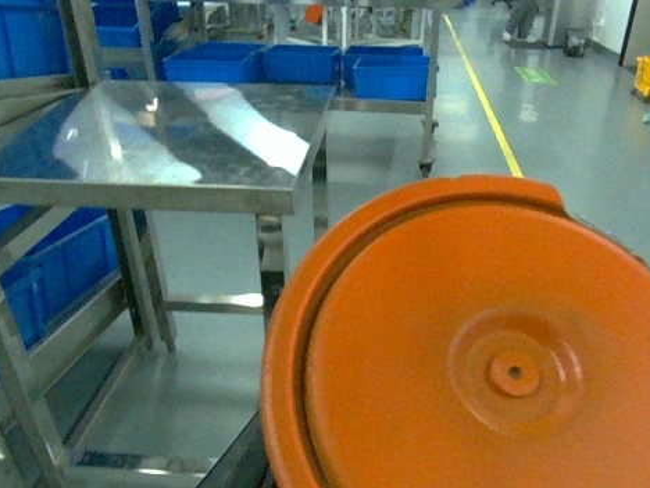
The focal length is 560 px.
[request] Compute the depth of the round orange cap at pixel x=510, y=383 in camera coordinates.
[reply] about 66 mm
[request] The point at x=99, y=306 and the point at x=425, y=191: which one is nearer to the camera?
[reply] the point at x=425, y=191
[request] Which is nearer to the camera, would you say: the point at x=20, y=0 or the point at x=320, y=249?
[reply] the point at x=320, y=249
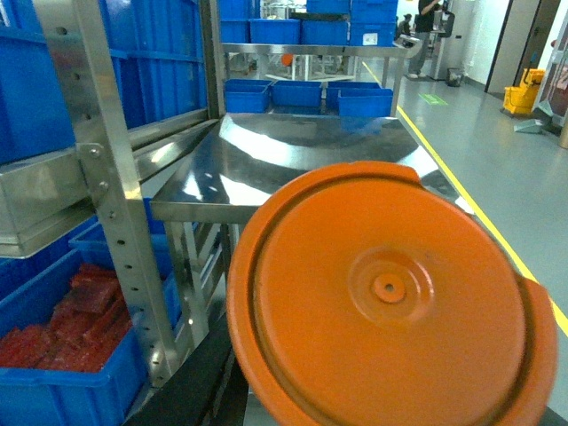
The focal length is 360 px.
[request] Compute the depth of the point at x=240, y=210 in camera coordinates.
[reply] about 603 mm
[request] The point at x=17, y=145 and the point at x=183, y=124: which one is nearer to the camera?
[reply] the point at x=17, y=145
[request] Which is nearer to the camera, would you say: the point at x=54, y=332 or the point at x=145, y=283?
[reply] the point at x=145, y=283
